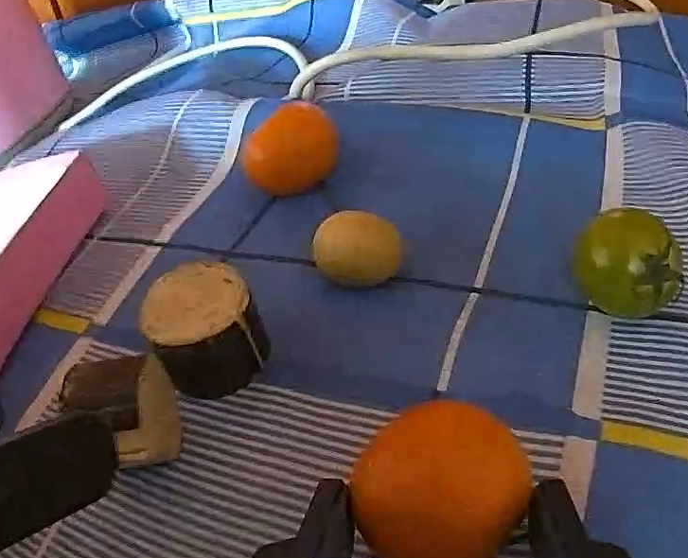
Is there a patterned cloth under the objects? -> Yes, the objects are lying on a patterned cloth.
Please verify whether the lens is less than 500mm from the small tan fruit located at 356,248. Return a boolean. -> True
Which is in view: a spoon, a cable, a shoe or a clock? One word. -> Cable
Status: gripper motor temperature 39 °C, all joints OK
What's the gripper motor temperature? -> The gripper motor temperature is 39 °C.
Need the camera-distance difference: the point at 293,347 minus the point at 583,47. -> -85mm.
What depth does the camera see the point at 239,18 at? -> 425mm.
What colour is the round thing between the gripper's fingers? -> Bright orange
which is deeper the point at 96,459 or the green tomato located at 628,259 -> The green tomato located at 628,259.
